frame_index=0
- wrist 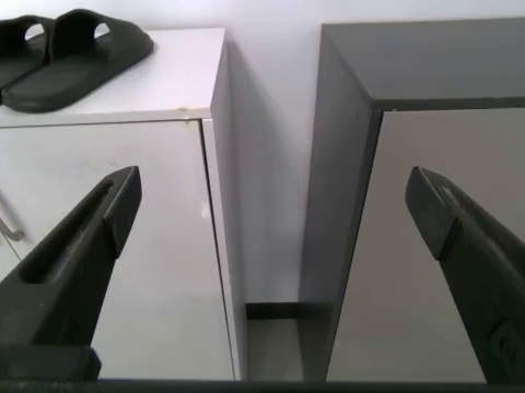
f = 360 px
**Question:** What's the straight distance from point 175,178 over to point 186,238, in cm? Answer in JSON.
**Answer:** {"value_cm": 11.4}

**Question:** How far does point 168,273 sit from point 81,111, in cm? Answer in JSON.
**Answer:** {"value_cm": 30.0}

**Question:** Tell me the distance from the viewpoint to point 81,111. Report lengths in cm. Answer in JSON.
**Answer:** {"value_cm": 38.1}

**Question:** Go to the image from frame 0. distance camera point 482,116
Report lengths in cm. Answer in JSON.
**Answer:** {"value_cm": 42.9}

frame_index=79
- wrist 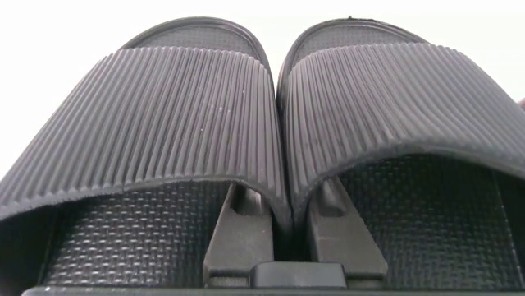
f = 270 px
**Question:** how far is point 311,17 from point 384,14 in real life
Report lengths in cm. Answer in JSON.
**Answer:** {"value_cm": 8.9}

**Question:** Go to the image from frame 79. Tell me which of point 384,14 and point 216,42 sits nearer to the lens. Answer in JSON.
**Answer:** {"value": "point 216,42"}

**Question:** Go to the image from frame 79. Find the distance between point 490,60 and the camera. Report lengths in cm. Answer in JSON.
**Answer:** {"value_cm": 36.2}

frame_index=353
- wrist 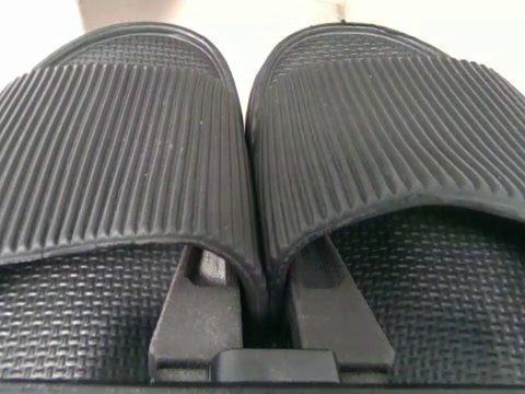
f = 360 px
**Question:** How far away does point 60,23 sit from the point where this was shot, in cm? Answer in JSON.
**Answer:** {"value_cm": 25.1}

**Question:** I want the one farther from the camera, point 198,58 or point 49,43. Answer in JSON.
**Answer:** {"value": "point 49,43"}

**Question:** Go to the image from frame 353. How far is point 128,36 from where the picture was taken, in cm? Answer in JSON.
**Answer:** {"value_cm": 15.5}

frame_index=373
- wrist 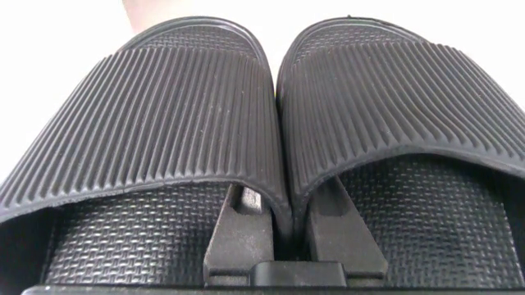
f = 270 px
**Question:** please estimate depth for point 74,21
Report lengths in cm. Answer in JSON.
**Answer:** {"value_cm": 23.1}

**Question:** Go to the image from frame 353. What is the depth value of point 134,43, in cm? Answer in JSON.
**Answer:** {"value_cm": 15.2}

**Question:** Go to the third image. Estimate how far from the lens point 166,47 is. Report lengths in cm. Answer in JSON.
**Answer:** {"value_cm": 15.5}

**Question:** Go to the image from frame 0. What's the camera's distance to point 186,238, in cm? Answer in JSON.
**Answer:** {"value_cm": 52.3}

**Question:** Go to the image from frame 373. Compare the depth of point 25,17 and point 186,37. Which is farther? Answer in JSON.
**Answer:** {"value": "point 25,17"}

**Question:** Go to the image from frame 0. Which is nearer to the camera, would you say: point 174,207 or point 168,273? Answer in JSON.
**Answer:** {"value": "point 174,207"}

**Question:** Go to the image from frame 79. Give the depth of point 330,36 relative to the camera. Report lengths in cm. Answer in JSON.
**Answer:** {"value_cm": 14.8}

